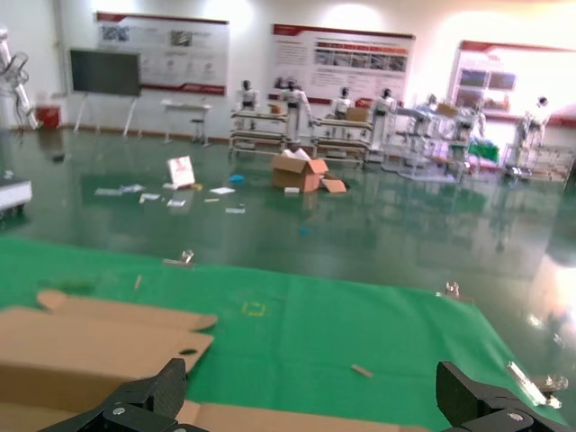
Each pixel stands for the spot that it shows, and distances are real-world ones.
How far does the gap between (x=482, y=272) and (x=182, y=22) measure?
559.3 cm

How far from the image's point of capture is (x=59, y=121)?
6.276 m

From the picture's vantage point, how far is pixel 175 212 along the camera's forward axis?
3.437m

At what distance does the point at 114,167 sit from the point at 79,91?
2.408 metres

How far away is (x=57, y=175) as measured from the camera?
13.779 feet

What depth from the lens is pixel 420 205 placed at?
4.246 meters

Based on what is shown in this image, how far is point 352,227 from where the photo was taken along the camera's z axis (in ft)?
11.266

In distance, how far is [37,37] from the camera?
219.80 inches

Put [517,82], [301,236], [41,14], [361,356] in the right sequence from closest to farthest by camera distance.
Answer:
[361,356], [301,236], [517,82], [41,14]

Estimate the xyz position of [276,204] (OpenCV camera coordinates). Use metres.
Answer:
(-0.145, -0.150, 3.896)

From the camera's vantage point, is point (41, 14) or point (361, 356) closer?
point (361, 356)

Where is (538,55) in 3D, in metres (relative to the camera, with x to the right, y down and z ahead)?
(3.454, -2.265, 4.840)

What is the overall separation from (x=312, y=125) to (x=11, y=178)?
394.4cm

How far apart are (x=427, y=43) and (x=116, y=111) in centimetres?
522.3

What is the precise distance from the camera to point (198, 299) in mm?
654

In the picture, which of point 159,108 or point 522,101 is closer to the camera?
point 522,101

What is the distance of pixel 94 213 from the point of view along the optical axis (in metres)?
3.221

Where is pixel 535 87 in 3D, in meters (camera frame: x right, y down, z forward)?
(3.490, -1.861, 4.963)

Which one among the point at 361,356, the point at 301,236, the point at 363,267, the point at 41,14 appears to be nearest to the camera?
the point at 361,356

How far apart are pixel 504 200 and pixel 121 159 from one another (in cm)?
536.9

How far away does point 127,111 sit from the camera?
6.172 metres

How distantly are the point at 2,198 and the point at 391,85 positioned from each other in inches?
198.31

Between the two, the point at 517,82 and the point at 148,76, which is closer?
the point at 517,82
